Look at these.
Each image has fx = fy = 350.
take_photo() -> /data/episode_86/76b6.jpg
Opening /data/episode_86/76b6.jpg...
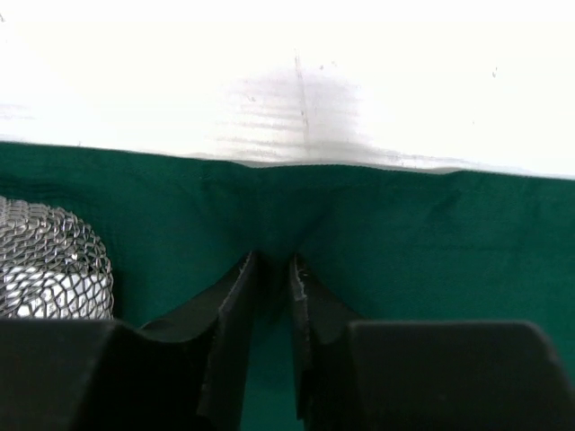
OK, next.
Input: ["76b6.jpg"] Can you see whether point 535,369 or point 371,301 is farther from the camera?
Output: Point 371,301 is further away.
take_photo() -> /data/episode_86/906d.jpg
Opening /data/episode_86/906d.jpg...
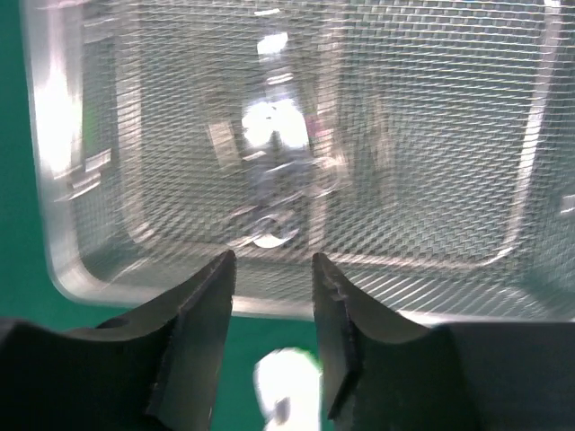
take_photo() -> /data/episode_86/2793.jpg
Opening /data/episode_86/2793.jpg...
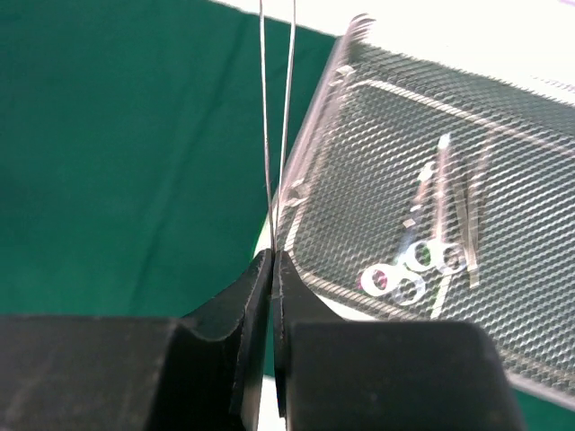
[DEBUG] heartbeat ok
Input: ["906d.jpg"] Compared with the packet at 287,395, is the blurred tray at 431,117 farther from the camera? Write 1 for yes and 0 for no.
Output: 0
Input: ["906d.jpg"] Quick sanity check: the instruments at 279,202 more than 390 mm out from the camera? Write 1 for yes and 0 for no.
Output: 0
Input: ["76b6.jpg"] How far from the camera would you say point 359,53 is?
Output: About 134 mm.
